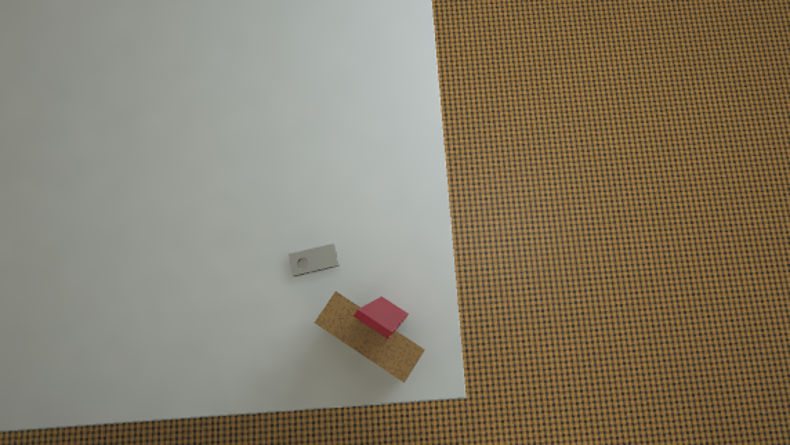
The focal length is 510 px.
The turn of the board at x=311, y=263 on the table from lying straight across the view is 13°.
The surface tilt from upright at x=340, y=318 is 90°.
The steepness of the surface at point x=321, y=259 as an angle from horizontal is 0°.
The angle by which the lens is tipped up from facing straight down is 13°.
